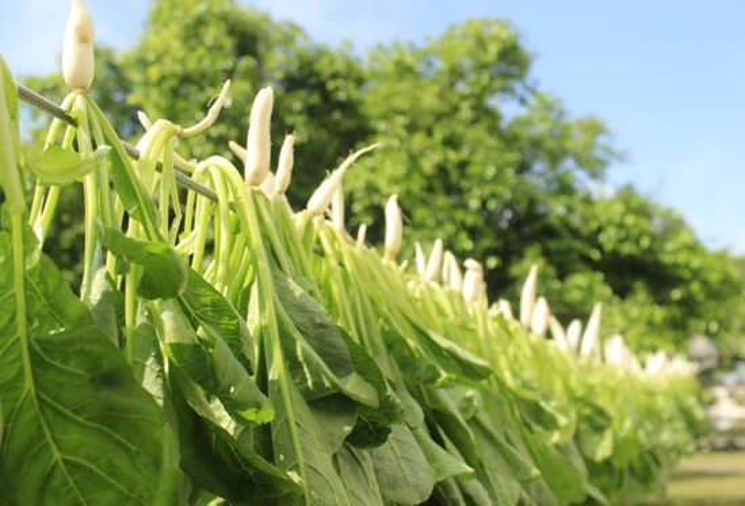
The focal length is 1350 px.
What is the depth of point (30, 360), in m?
1.320
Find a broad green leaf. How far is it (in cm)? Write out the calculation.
Pixel: (126, 177)
Endpoints: (88, 96), (155, 240)
Size in the image = √((155 − 88)² + (240 − 96)²) = 159 px
Actual size ≈ 18.3 cm
Depth = focal length × actual size / size in the image = 1350 × 18.3 / 159 = 155.4 cm
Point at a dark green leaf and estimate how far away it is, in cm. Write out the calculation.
Pixel: (211, 365)
Endpoints: (159, 307), (267, 421)
Size in the image = √((267 − 159)² + (421 − 307)²) = 157 px
Actual size ≈ 16.7 cm
Depth = focal length × actual size / size in the image = 1350 × 16.7 / 157 = 143.6 cm
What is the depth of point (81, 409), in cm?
131.1
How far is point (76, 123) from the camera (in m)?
1.587
